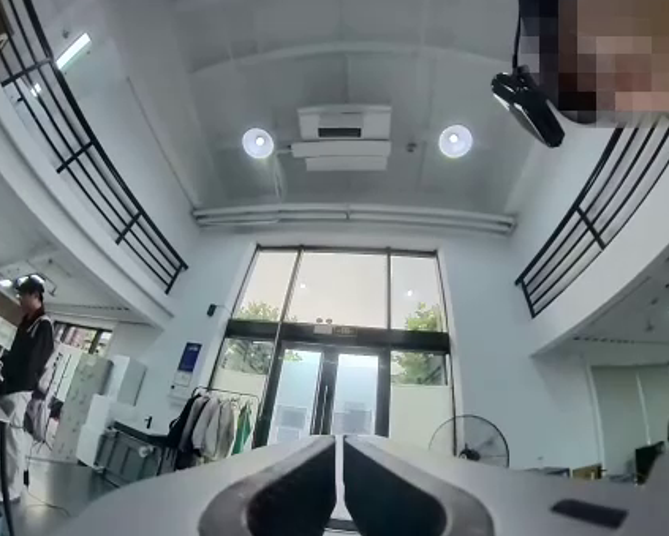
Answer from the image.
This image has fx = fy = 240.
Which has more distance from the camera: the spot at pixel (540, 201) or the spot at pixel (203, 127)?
the spot at pixel (203, 127)
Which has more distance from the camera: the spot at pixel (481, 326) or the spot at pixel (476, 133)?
the spot at pixel (476, 133)
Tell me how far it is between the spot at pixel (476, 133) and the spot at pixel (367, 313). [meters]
3.82 m
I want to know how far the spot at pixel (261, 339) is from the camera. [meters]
3.38 m
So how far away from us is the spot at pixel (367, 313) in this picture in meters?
3.62 m
